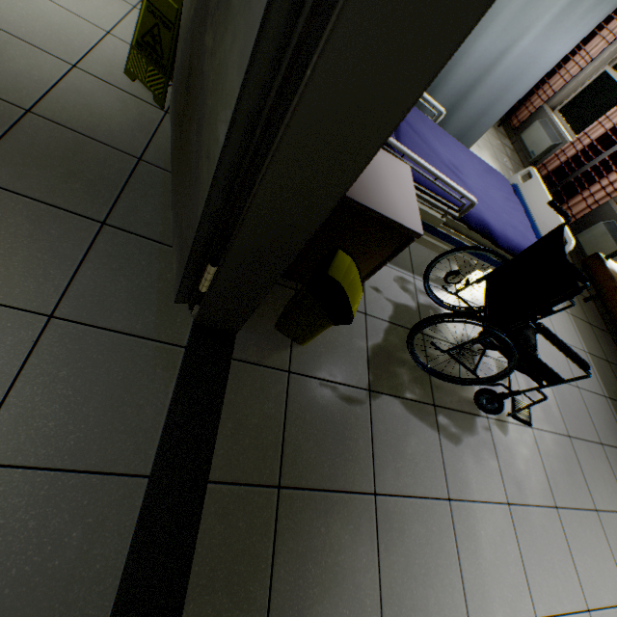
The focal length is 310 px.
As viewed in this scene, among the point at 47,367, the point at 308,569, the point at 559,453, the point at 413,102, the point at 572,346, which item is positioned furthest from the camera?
the point at 572,346

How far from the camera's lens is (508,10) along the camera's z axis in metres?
2.29

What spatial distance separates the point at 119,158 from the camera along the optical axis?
163 centimetres

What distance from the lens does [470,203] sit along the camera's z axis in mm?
1881

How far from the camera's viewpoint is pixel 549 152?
5.52 m

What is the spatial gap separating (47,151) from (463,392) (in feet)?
8.94

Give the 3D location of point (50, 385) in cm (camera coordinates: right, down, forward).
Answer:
(-90, 27, 108)

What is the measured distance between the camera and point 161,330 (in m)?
1.34

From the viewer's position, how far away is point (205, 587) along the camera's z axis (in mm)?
1036

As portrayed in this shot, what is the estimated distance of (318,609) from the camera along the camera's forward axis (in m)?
1.16

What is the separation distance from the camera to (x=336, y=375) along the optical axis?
5.50 feet

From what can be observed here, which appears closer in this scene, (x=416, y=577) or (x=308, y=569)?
(x=308, y=569)

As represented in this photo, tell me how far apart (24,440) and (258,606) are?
0.97 metres

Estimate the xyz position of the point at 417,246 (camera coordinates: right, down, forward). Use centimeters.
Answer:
(96, -54, 270)

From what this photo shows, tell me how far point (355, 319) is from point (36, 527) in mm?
1609

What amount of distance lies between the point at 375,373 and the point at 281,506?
2.84 feet

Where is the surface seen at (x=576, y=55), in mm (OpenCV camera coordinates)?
(4709, -4454, 5430)

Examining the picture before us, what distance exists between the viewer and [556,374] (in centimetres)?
169

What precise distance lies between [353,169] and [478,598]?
2.02 meters

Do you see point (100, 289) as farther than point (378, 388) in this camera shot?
No

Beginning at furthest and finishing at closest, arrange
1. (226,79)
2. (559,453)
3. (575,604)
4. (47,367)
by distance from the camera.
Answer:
1. (559,453)
2. (575,604)
3. (47,367)
4. (226,79)

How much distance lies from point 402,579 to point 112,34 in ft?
11.6
